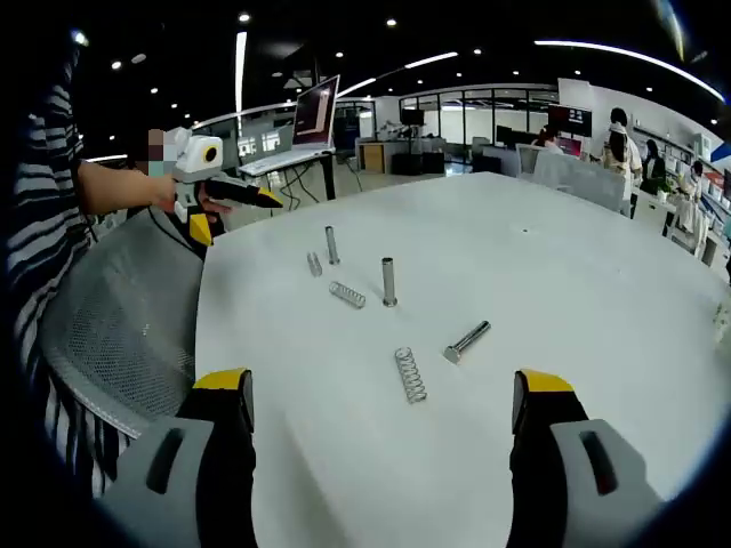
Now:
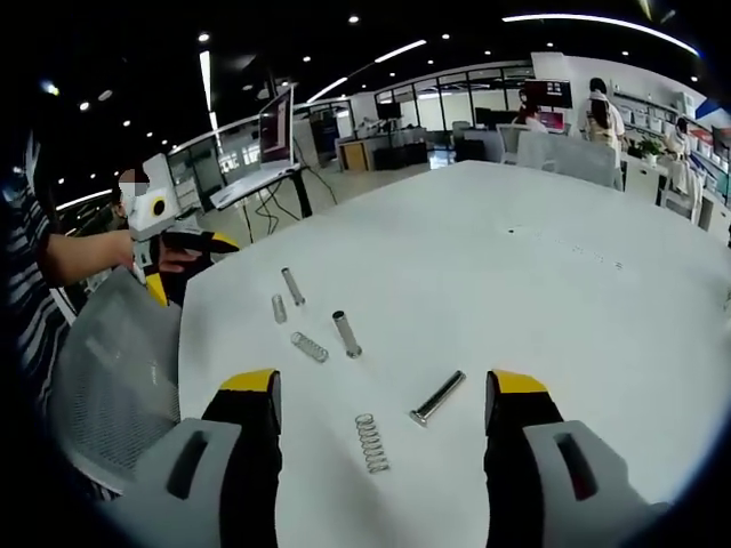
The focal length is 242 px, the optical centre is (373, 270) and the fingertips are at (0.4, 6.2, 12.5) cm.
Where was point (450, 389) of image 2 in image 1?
[479, 334]
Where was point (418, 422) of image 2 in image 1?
[451, 360]
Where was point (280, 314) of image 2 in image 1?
[316, 268]
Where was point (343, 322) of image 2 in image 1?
[389, 267]
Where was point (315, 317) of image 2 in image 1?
[351, 274]
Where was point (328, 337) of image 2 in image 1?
[365, 288]
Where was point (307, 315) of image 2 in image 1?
[343, 272]
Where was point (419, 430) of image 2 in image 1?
[452, 367]
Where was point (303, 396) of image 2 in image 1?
[341, 335]
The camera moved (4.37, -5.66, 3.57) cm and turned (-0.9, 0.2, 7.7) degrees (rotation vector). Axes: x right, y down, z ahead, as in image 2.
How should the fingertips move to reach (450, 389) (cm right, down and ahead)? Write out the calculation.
Same point in image 1: (479, 334)
Lens distortion: too large to triangulate
Depth by eye: about 18.2 cm
Right of the camera: about 6.6 cm
Down from the camera: about 10.2 cm
Offset = (right, down, depth) - fingertips = (6.6, 10.2, 18.2) - (0.4, 6.2, 12.5) = (6.2, 4.0, 5.7) cm
Between the fingers? no
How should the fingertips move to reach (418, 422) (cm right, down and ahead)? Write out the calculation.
Same point in image 1: (451, 360)
Lens distortion: too large to triangulate
Depth by eye: about 16.7 cm
Right of the camera: about 3.6 cm
Down from the camera: about 12.4 cm
Offset = (right, down, depth) - fingertips = (3.6, 12.4, 16.7) - (0.4, 6.2, 12.5) = (3.2, 6.2, 4.2) cm
Between the fingers? no
